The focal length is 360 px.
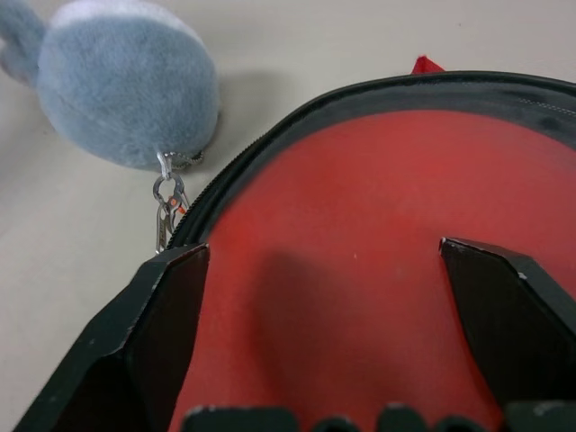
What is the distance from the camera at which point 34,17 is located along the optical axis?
13.2cm

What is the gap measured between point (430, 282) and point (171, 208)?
103 mm

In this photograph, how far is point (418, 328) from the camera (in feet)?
0.304

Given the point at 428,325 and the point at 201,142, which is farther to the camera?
the point at 201,142

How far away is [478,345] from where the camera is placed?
83mm

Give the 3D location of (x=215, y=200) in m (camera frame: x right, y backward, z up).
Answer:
(-0.023, -0.119, 0.005)

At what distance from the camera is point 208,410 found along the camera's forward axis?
0.166 feet

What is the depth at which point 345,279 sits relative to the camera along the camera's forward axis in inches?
4.08

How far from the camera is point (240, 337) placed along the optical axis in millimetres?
95

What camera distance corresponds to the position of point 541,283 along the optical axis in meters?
0.068

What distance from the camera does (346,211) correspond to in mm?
115

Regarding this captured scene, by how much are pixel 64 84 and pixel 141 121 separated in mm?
28

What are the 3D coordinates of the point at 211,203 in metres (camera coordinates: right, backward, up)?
(-0.024, -0.118, 0.004)

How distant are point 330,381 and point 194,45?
130mm

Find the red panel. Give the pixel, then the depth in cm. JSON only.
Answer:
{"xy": [342, 298], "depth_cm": 10.0}

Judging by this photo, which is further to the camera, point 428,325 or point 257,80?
point 257,80

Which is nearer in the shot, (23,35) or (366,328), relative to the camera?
(366,328)

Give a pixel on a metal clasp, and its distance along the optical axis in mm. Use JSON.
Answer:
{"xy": [166, 205], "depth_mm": 149}

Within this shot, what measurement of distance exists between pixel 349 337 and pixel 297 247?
0.103 ft
